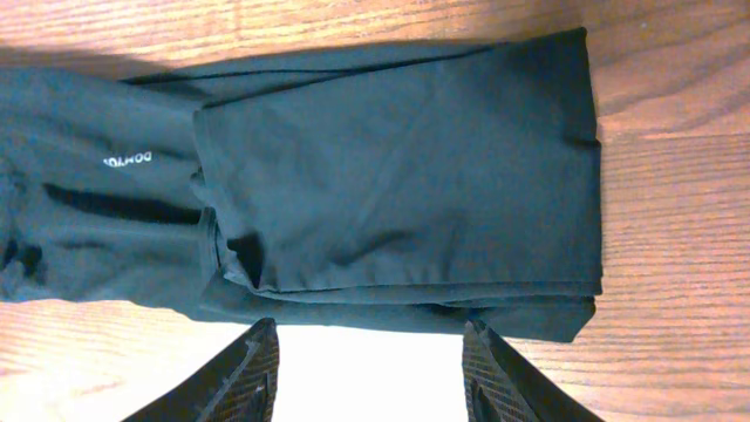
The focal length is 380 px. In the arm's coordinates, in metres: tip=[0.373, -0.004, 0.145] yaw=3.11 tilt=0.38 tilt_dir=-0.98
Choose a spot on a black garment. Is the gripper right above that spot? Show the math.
Black garment: pixel (389, 163)
Where the gripper would land: (423, 243)
Error right in the picture ≈ -0.022 m
Error up in the picture ≈ 0.046 m
Picture right, in the arm's axes = (cos(yaw), sin(yaw)) = (cos(3.11), sin(3.11)) = (-1.000, 0.032)
Picture up, in the arm's axes = (-sin(yaw), cos(yaw)) = (-0.032, -1.000)
Move = error right * picture right + error up * picture up = -0.022 * (-1.000, 0.032) + 0.046 * (-0.032, -1.000) = (0.021, -0.047) m
Goal = tip + move = (0.373, -0.004) + (0.021, -0.047) = (0.394, -0.051) m
Distance to move = sqrt(0.021^2 + (-0.047)^2) = 0.051 m
Lined up (within 0.02 m)? 0.051 >= 0.02, so no
